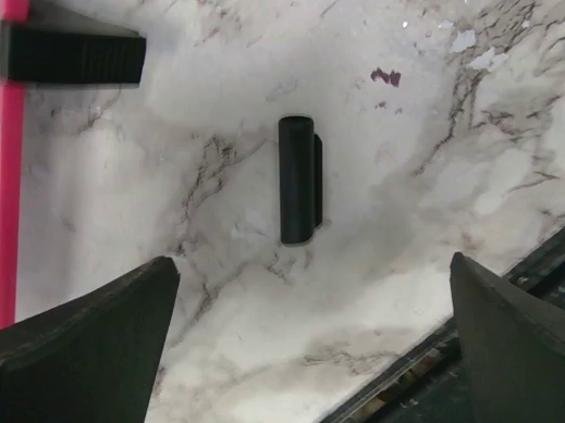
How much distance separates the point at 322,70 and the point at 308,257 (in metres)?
0.066

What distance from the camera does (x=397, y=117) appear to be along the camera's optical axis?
150 millimetres

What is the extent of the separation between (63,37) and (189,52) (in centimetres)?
4.2

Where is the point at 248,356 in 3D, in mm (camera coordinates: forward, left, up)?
(190, 13, -57)

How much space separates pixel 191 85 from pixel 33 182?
0.058 meters

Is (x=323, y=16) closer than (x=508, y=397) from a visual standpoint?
No

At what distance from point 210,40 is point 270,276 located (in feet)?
0.273

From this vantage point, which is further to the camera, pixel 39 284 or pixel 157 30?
pixel 39 284

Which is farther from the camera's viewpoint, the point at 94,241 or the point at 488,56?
the point at 94,241

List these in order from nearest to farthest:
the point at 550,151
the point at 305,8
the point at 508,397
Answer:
the point at 508,397
the point at 305,8
the point at 550,151

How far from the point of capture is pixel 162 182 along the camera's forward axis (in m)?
0.156

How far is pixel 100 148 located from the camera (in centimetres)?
15.1

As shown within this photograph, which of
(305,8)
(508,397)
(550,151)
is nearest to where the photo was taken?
(508,397)

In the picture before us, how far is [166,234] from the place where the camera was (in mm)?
165

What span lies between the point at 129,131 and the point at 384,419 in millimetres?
166

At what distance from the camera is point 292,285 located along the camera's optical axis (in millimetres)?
177

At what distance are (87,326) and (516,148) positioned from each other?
141mm

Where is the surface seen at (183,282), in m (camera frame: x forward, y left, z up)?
(0.173, 0.035, -0.025)

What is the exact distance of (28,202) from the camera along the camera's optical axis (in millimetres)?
157

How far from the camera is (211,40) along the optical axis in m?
0.138

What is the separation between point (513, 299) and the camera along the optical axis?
0.104m

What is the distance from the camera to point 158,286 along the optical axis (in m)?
0.136

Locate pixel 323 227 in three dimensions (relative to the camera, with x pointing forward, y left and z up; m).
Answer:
(0.166, -0.015, -0.006)
